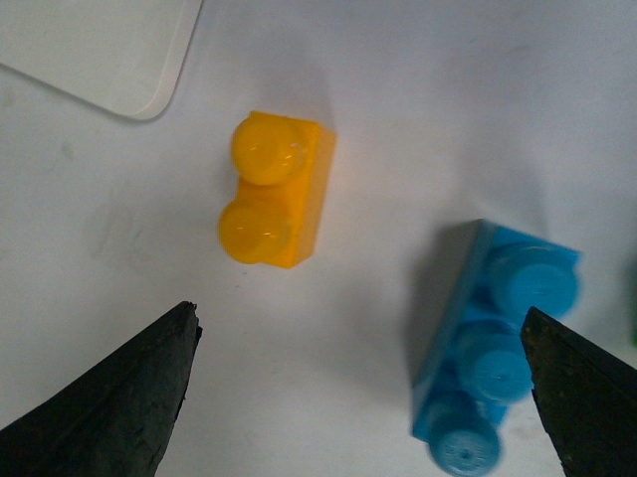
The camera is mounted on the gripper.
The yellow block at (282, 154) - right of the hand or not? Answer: no
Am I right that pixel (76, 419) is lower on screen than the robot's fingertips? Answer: Yes.
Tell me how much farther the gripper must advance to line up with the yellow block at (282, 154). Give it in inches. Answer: 3.2 in ahead.
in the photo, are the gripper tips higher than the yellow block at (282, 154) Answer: No.
